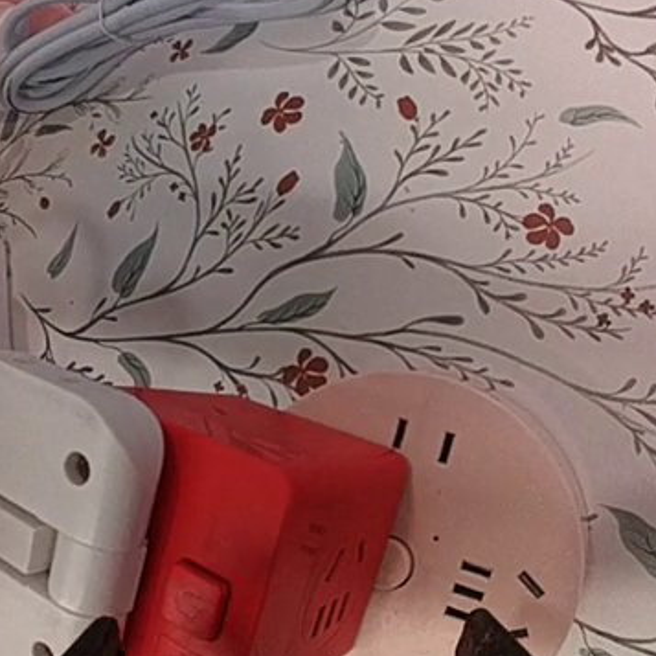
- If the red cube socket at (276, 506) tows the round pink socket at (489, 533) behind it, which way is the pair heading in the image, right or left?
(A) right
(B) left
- (B)
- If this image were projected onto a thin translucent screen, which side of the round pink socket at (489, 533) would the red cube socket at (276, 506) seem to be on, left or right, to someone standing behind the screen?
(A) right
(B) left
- (A)
